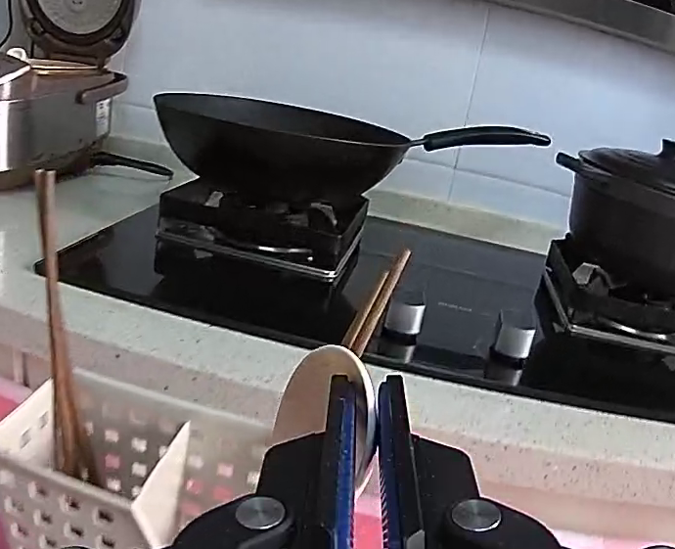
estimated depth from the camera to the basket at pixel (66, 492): 0.234 metres
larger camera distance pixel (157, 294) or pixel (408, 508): pixel (157, 294)
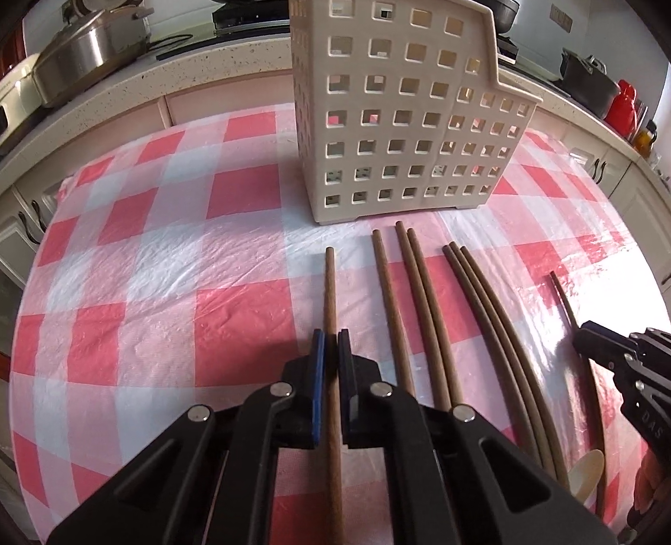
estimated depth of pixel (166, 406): 0.107 metres
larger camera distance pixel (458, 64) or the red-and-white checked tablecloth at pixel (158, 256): the red-and-white checked tablecloth at pixel (158, 256)
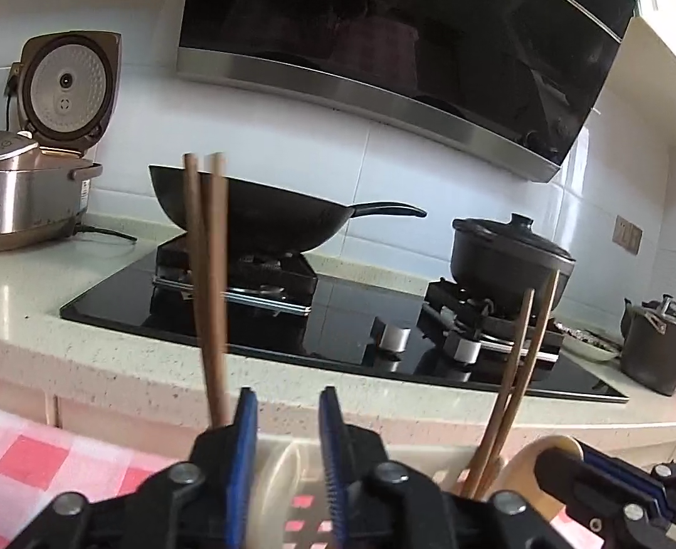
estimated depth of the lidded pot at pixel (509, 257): 0.568 metres
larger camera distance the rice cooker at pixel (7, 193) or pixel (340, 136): pixel (340, 136)
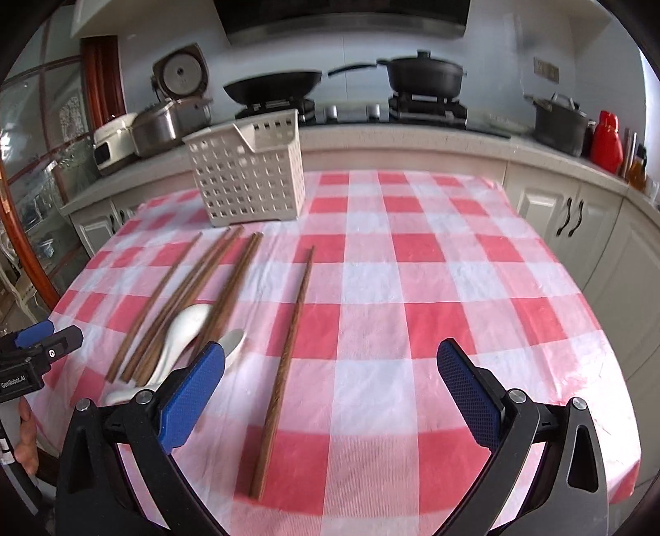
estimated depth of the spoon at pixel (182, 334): 0.194 metres
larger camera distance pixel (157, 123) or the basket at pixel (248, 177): pixel (157, 123)
